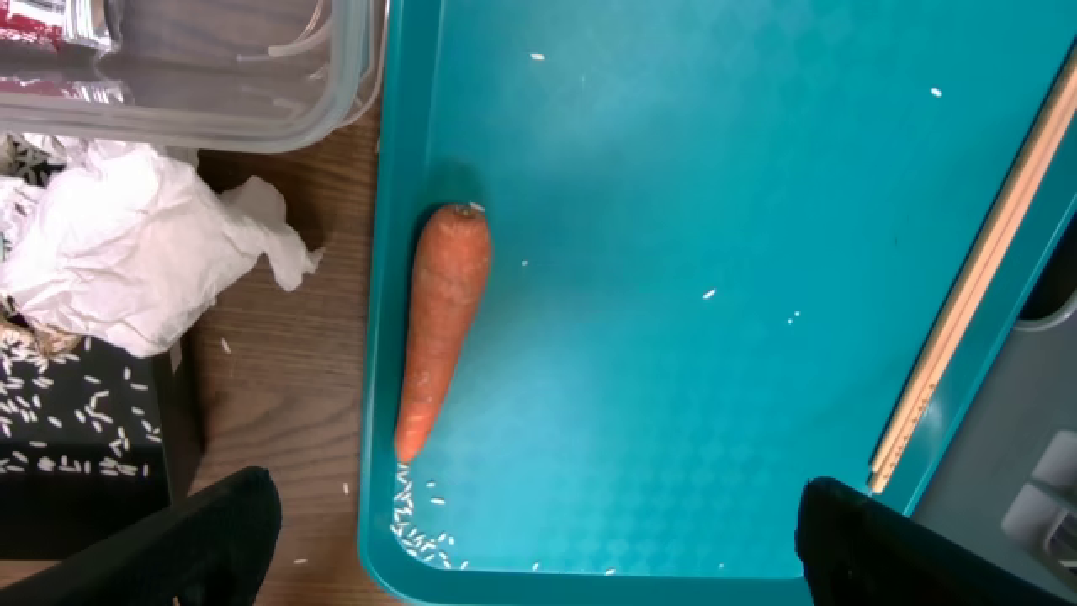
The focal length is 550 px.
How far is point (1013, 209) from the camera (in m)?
0.249
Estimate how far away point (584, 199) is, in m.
0.232
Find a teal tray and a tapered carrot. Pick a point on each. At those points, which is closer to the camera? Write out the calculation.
Teal tray: at (731, 159), depth ≈ 23.1 cm
Tapered carrot: at (455, 253), depth ≈ 20.7 cm
Comparison: 20.7 < 23.1
Closer to the camera: tapered carrot
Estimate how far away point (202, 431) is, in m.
0.262
